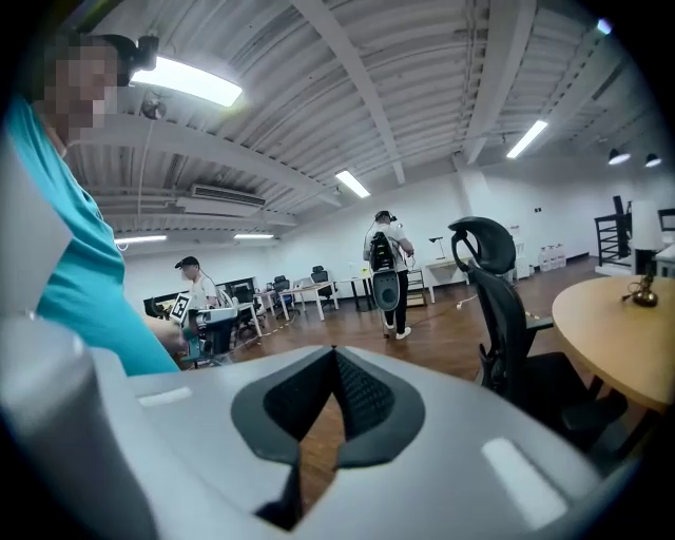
Query: Could you tell me how far apart the surface at (393, 336) and the surface at (420, 371) really are? Reply in plain English.
Result: My estimate is 2141 mm.
Query: i need the depth for the surface at (393, 336)
Reply in plain English.
Result: Somewhere near 1908 mm.
Query: distance camera the surface at (415, 374)
Reply in plain English.
Result: Its depth is about 67 mm.
Query: Find the distance between the surface at (316, 382) and the camera. Reply in plain English.
Result: The surface at (316, 382) sits about 85 mm away.
Query: distance from camera to the surface at (400, 317)? Reply in plain English.
Result: It's 1805 mm away.
